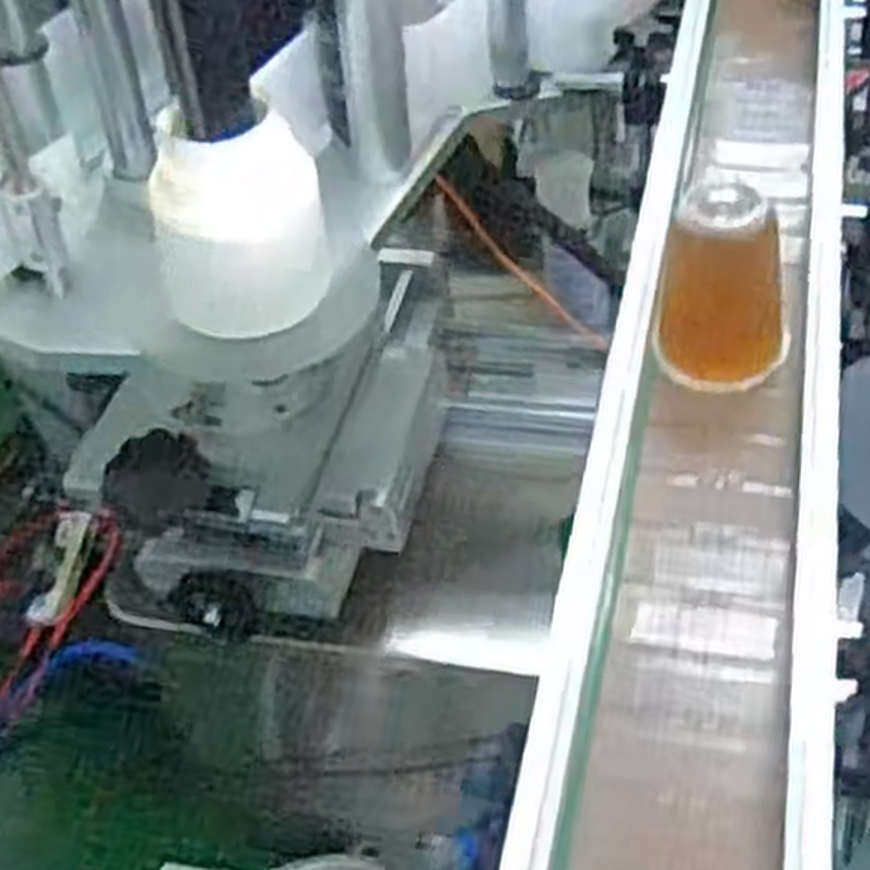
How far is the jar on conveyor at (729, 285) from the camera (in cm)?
76.4
